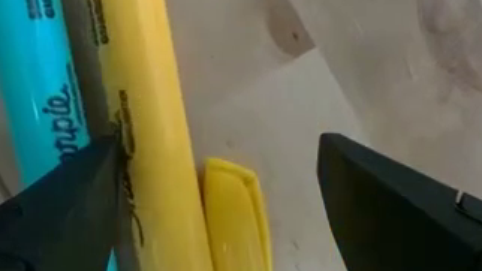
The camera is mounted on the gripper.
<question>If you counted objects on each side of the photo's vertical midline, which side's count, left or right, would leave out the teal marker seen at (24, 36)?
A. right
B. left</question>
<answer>A</answer>
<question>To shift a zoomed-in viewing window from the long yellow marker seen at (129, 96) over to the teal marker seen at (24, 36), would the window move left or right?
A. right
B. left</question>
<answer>B</answer>
